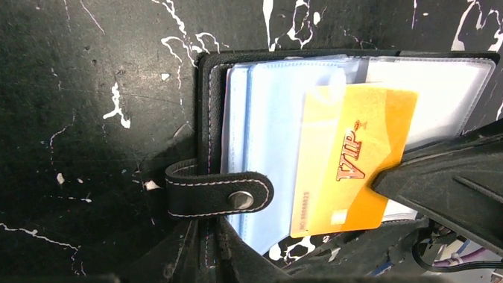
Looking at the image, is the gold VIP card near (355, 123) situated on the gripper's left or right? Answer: right
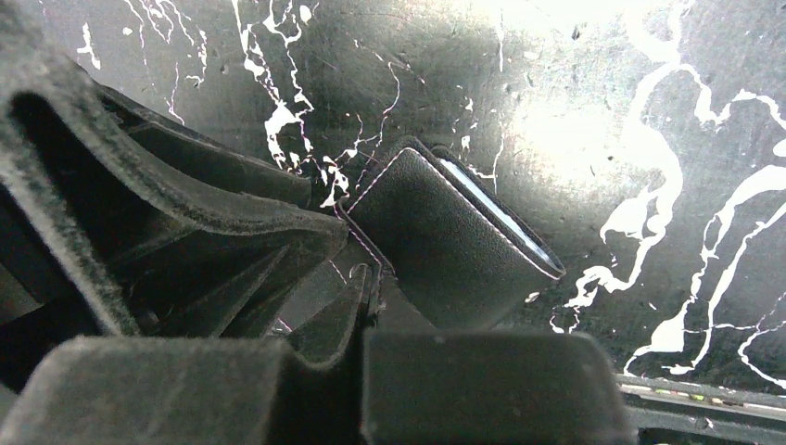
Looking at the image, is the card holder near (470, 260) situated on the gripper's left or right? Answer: right
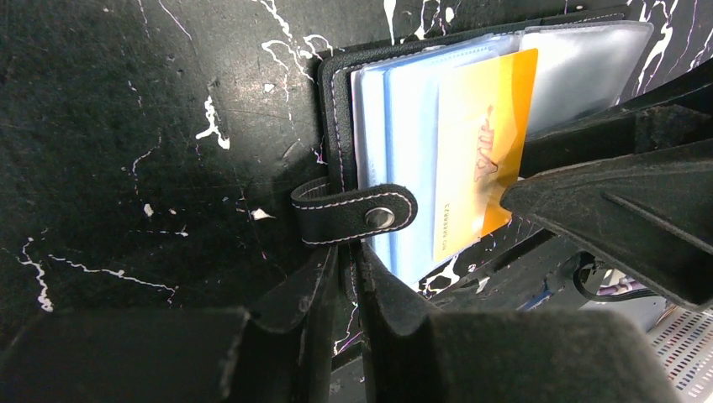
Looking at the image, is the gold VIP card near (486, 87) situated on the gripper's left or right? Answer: right
